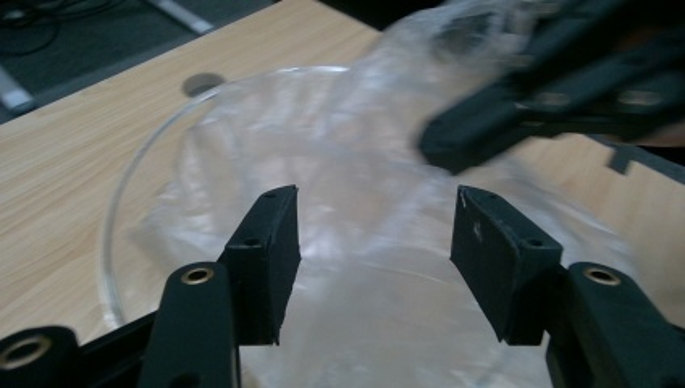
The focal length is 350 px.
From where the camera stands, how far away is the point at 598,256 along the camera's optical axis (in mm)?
318

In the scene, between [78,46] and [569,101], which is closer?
[569,101]

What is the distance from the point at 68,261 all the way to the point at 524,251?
32.3cm

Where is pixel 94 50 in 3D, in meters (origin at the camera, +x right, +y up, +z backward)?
(-1.033, 0.597, -1.446)

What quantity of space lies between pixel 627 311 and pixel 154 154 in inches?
14.53

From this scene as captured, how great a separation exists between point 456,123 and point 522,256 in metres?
0.068

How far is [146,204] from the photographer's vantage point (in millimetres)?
306

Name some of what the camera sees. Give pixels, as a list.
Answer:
- bag (364, 162)

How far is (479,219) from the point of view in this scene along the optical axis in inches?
3.56

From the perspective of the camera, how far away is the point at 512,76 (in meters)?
0.129

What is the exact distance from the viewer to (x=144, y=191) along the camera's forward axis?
1.031 feet

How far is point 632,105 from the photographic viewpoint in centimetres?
10.6

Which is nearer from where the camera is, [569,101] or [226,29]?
[569,101]

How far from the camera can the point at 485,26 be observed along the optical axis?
0.476ft

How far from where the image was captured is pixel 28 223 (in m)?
0.285

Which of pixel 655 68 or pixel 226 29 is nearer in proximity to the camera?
pixel 655 68

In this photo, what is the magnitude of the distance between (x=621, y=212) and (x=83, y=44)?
1888 mm

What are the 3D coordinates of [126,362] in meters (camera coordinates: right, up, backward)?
(-0.039, -0.030, -0.063)
